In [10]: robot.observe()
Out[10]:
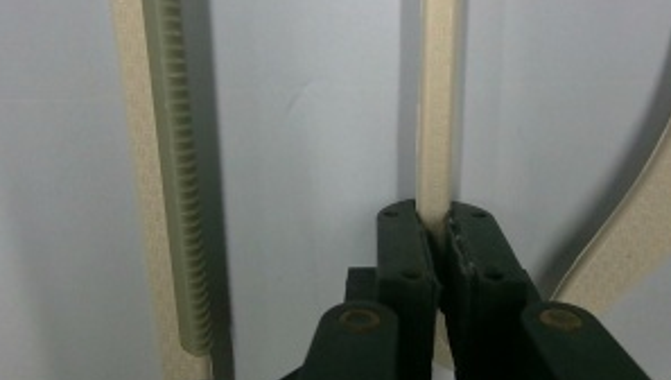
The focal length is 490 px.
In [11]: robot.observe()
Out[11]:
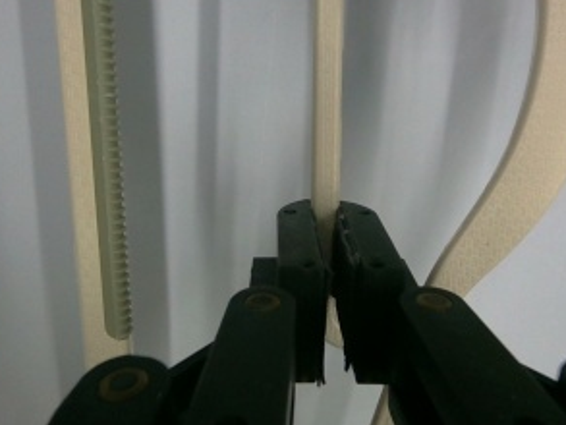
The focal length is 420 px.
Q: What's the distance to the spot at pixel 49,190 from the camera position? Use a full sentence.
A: Seen from the camera, the spot at pixel 49,190 lies at a depth of 124 millimeters.
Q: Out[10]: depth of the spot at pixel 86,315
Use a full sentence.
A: The camera sees the spot at pixel 86,315 at a depth of 121 millimeters.
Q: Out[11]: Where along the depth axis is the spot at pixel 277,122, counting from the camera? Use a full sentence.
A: The picture puts the spot at pixel 277,122 at a depth of 140 millimeters.
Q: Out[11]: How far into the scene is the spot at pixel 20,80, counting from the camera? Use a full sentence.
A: Along the camera's viewing axis, the spot at pixel 20,80 is 117 millimeters out.
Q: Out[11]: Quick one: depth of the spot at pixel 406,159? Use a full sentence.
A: The spot at pixel 406,159 lies at roughly 155 millimeters from the camera.
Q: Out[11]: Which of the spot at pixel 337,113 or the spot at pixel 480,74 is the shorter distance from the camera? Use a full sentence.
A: Comparing the spot at pixel 337,113 with the spot at pixel 480,74, the nearer to the camera is the spot at pixel 337,113.
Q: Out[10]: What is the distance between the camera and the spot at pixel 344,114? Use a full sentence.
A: Measured from the camera, the spot at pixel 344,114 is 104 millimeters away.
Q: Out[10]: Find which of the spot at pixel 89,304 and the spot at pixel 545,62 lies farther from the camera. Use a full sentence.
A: Seen from the camera, of the spot at pixel 89,304 and the spot at pixel 545,62 the further one is the spot at pixel 89,304.
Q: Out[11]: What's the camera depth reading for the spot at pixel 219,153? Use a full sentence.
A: The distance between the lens and the spot at pixel 219,153 is 136 millimeters.
